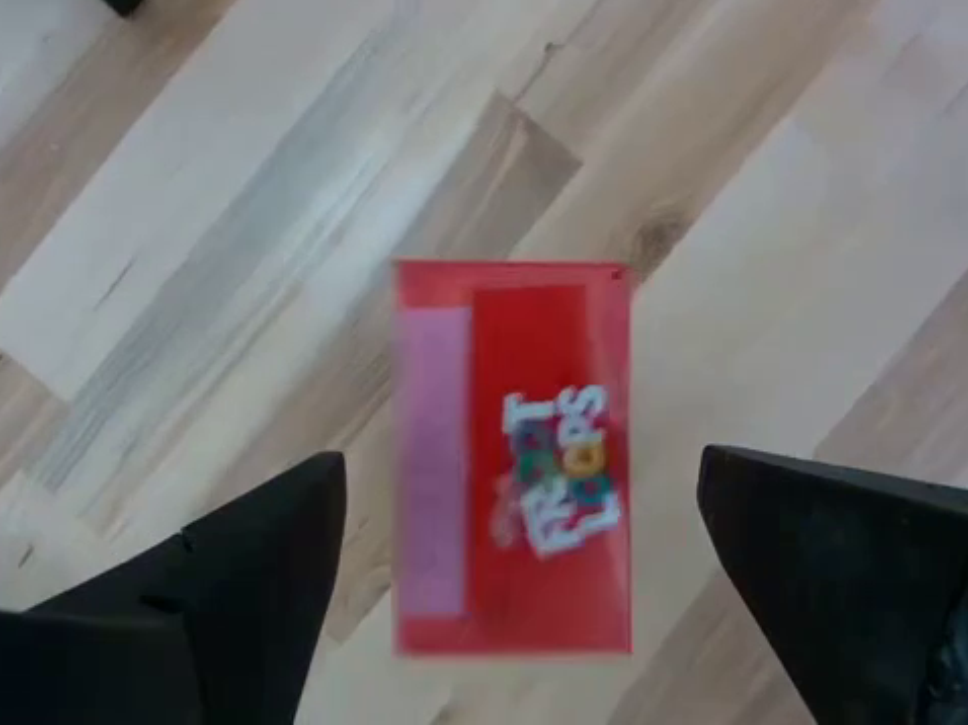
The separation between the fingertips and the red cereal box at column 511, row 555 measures 1.6 centimetres.
